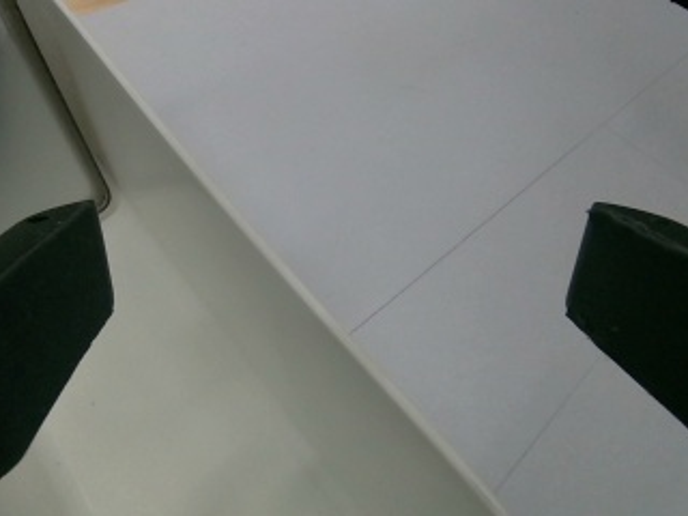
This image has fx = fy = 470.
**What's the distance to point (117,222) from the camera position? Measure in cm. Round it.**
About 23 cm

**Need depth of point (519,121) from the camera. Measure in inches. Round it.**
About 14 in

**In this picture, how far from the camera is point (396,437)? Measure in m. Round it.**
About 0.13 m

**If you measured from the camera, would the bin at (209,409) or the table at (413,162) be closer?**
The bin

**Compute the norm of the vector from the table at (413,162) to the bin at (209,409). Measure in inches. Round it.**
About 8 in

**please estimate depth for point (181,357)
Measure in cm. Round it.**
About 20 cm

